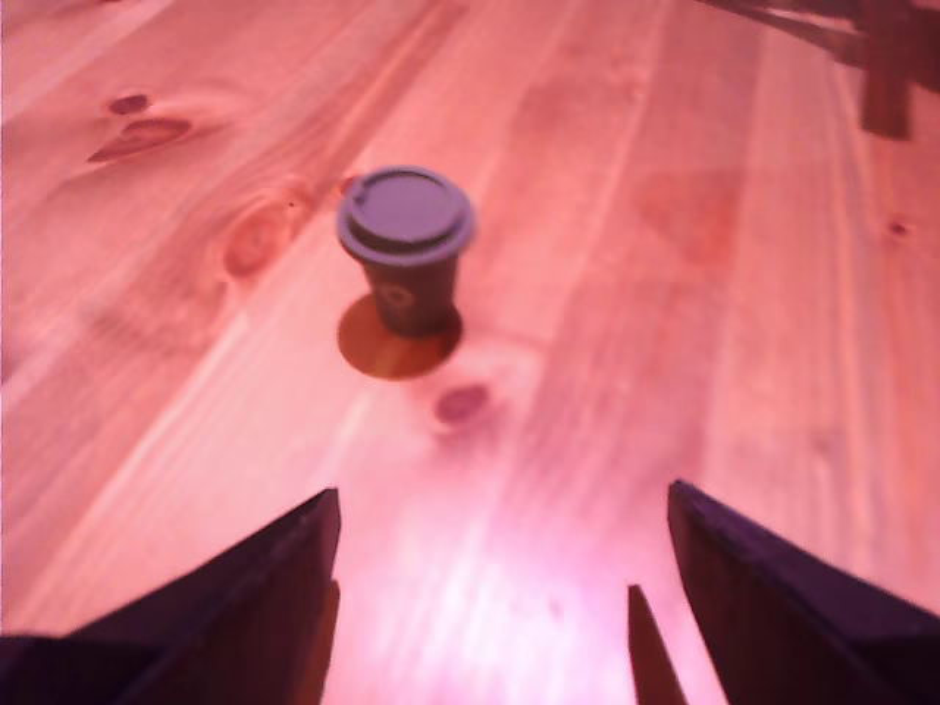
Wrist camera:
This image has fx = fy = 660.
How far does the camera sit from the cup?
168 mm
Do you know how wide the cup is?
32 mm
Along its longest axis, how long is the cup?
46 mm
